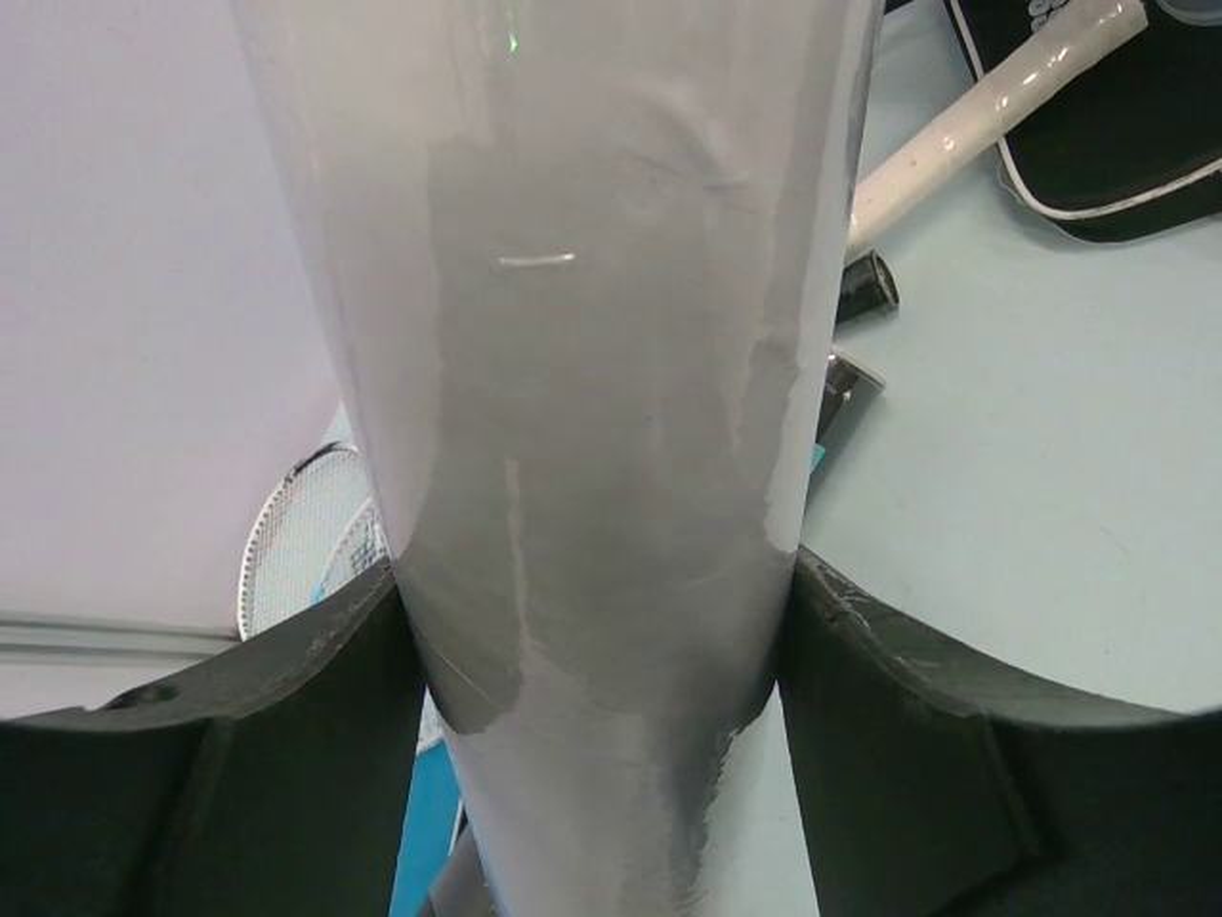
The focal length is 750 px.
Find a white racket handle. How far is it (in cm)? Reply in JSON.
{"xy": [1020, 77], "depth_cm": 31.8}
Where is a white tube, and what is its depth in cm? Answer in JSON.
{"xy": [562, 201], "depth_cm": 6.9}
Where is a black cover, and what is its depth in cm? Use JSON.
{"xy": [1104, 161], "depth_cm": 30.1}
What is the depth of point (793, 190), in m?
0.079
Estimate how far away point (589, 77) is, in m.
0.064
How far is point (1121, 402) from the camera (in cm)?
29.3
